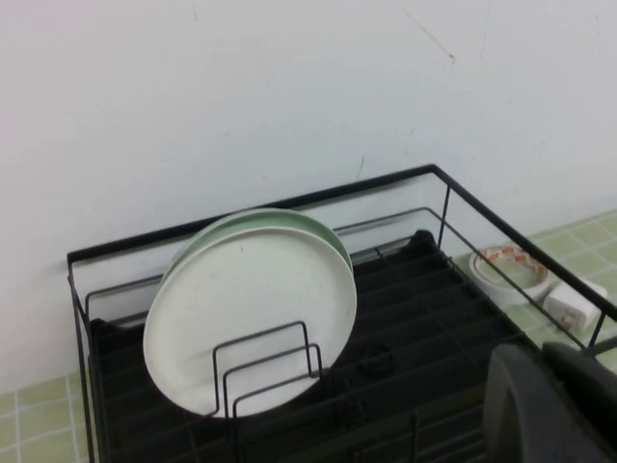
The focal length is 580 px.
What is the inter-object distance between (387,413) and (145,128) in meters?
0.351

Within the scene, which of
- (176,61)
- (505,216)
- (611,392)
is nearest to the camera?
(611,392)

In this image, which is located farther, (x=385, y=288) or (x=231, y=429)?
(x=385, y=288)

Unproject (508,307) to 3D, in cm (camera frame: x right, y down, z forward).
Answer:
(24.7, 8.2, 71.1)

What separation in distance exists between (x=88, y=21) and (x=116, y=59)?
36 mm

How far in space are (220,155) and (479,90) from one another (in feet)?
1.001

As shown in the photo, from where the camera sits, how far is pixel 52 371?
25.55 inches

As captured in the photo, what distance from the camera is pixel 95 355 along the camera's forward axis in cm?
61.5

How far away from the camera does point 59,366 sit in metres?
0.653

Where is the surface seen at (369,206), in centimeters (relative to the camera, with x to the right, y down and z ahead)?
(7.8, -3.9, 70.1)

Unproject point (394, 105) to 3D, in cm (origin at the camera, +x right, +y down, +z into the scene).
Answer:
(9.7, -14.5, 63.0)

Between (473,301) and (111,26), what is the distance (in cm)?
48.1

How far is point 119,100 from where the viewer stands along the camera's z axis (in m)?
0.514

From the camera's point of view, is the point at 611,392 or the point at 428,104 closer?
the point at 611,392

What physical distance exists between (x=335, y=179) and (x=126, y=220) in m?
0.230

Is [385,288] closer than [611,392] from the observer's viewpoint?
No

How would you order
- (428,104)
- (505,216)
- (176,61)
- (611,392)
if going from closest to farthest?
1. (611,392)
2. (176,61)
3. (428,104)
4. (505,216)

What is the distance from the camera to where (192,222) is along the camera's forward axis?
2.019 ft

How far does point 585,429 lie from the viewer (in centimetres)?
8.0

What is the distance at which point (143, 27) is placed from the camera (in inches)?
19.18

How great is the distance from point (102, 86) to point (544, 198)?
59.7cm

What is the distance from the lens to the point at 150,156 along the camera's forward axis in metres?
0.556

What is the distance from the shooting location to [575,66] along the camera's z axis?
0.696 metres
